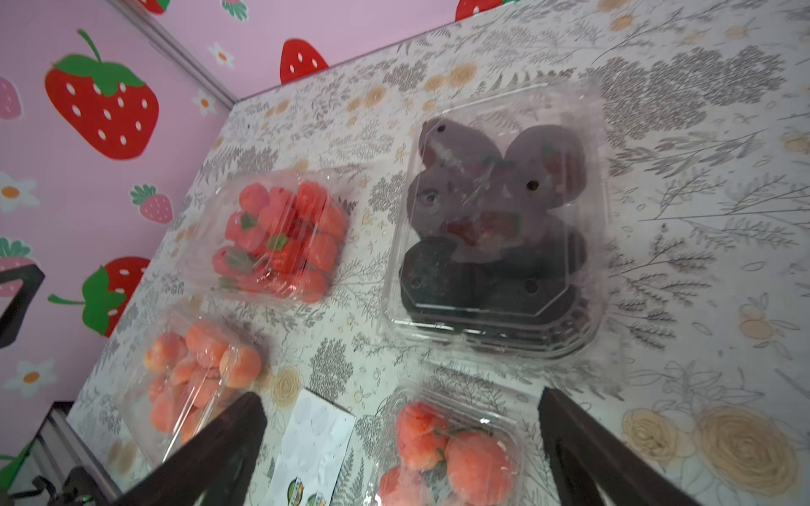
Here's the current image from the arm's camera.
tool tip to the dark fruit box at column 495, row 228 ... 136 millimetres
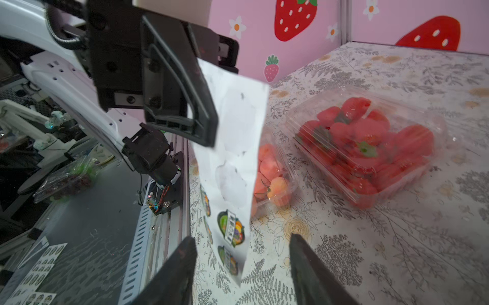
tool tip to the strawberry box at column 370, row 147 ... 242 millimetres
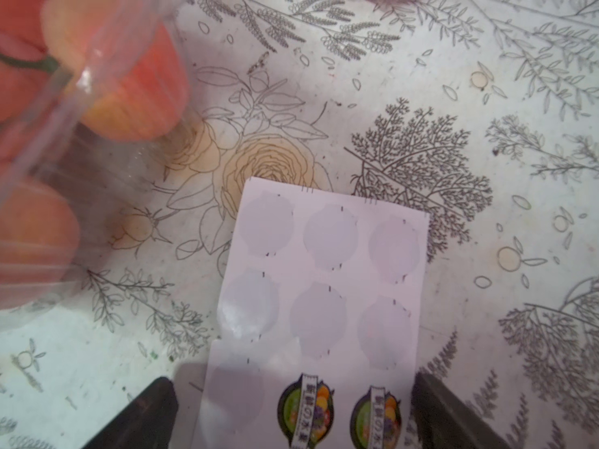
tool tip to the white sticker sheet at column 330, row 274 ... 42 millimetres
